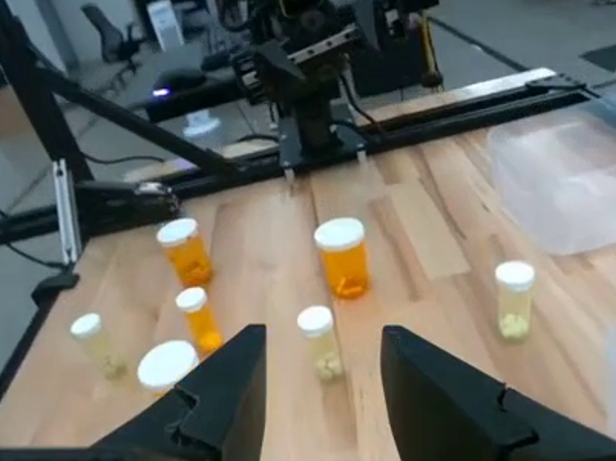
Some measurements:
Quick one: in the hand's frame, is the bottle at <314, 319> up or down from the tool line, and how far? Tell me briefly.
It's 116 millimeters down in the gripper's frame.
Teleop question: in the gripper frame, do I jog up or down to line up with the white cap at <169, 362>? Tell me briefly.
It's down in the gripper's frame.
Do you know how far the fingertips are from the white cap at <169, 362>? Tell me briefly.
approx 279 millimeters
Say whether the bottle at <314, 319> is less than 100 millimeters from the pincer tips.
No
